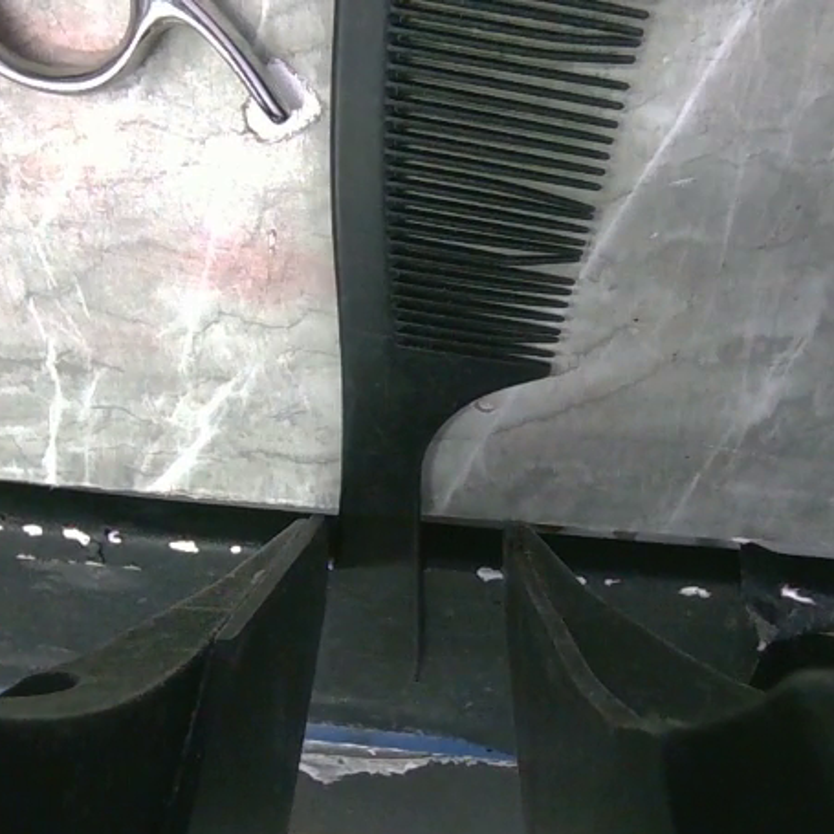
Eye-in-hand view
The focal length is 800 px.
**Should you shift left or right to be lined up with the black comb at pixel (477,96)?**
right

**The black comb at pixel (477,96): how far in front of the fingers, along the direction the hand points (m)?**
about 0.016 m

